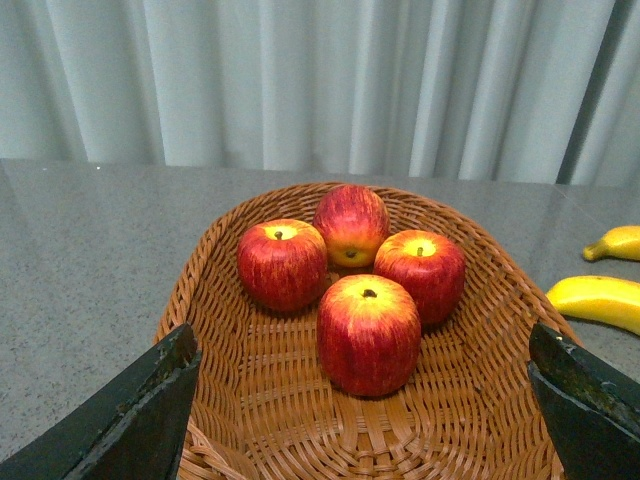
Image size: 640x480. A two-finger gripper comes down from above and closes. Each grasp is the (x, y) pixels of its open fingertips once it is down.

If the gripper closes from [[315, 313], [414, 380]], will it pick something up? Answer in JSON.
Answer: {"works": true}

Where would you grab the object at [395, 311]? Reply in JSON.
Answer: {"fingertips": [[301, 328], [436, 348]]}

